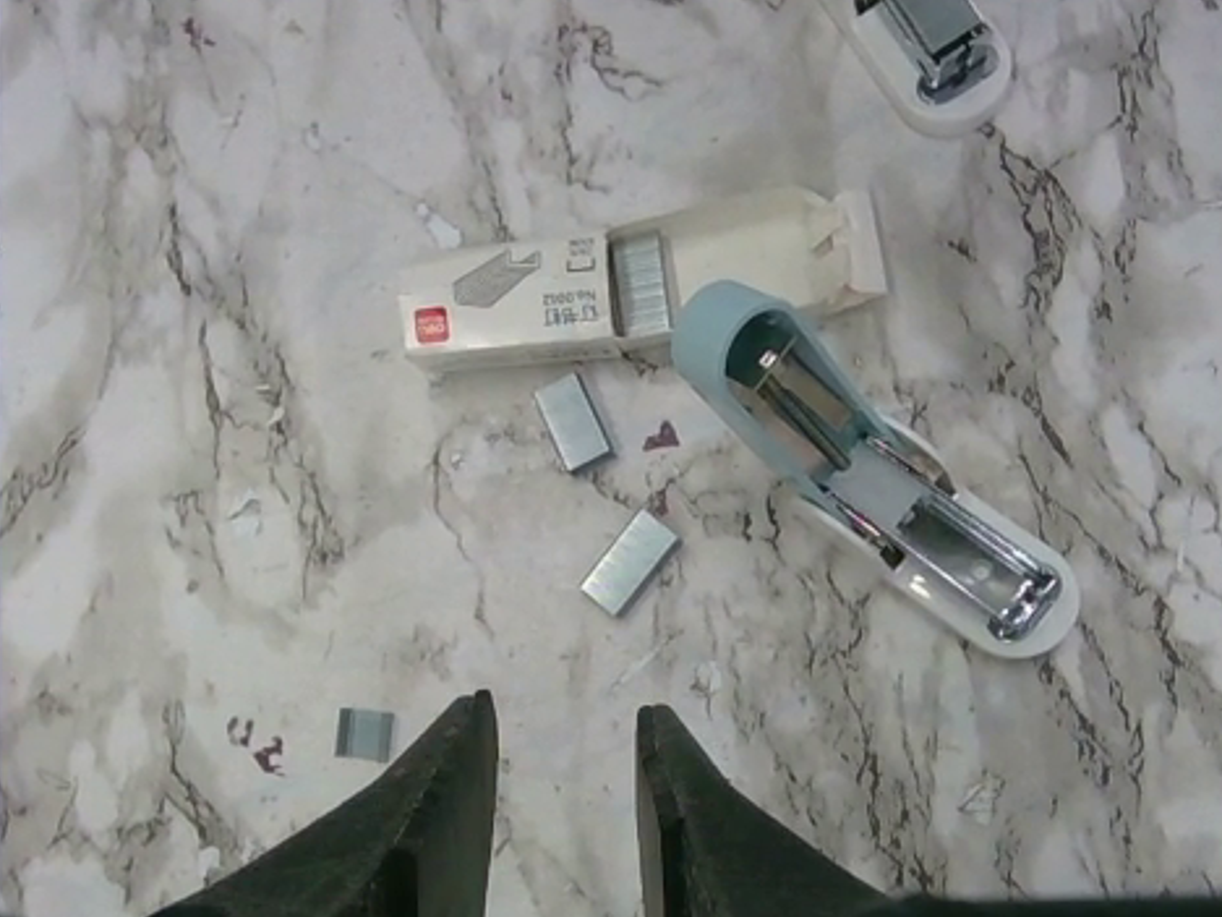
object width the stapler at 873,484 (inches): 1
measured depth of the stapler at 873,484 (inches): 9
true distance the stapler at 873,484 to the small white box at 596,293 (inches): 3
